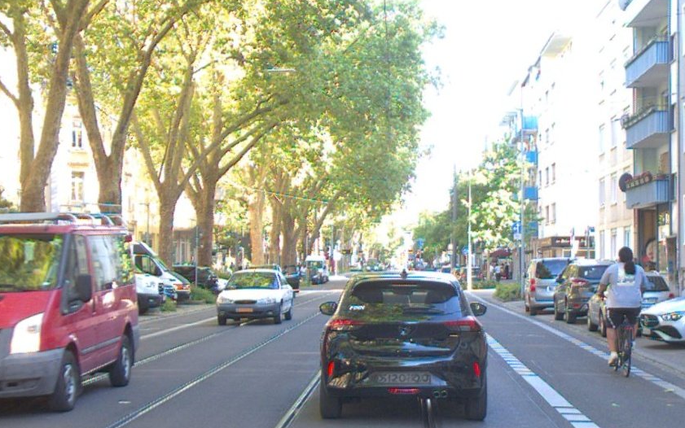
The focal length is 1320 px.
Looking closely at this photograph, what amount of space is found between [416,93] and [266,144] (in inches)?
494

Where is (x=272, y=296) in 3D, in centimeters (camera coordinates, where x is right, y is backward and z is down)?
(-184, -3502, 210)

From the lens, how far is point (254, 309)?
34820 millimetres

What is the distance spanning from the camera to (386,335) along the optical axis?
40.9 feet

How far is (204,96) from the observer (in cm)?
7245

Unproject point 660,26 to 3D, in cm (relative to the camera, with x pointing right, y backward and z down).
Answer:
(1457, -5991, -823)

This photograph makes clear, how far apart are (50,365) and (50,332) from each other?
1.12ft

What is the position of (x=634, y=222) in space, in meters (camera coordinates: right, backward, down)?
(13.62, -60.80, 0.36)

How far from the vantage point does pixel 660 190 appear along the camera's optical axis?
53.3m

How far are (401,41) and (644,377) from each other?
42.8 metres

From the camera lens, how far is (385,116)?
2423 inches

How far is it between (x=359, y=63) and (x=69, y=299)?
54.7 meters

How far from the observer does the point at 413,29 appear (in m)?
70.0

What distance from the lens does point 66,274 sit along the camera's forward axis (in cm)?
1548

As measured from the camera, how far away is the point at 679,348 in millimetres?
25217

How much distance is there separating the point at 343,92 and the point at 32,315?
5068 cm

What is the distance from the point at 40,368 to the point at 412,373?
4.01 metres

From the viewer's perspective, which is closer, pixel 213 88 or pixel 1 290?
pixel 1 290

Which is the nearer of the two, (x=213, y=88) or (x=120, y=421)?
(x=120, y=421)

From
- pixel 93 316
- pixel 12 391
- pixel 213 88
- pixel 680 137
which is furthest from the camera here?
pixel 213 88

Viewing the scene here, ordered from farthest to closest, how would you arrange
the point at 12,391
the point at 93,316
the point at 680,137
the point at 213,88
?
the point at 213,88 → the point at 680,137 → the point at 93,316 → the point at 12,391

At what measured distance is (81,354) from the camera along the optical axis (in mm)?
14604

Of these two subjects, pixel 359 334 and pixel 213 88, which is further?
pixel 213 88
